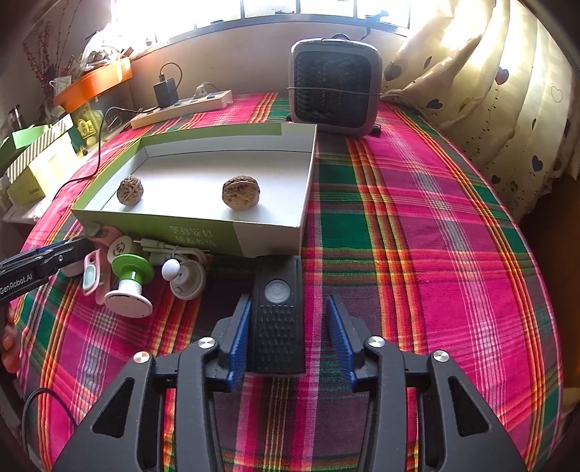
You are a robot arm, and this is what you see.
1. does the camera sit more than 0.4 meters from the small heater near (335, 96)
No
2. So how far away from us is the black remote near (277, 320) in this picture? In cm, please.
Roughly 10.4 centimeters.
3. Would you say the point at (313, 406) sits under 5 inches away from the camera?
Yes
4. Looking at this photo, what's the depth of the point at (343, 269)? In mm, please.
I'd estimate 141 millimeters.
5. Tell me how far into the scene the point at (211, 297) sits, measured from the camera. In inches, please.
Somewhere near 5.1 inches.
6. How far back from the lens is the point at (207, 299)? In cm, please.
Depth: 13.0 centimeters.
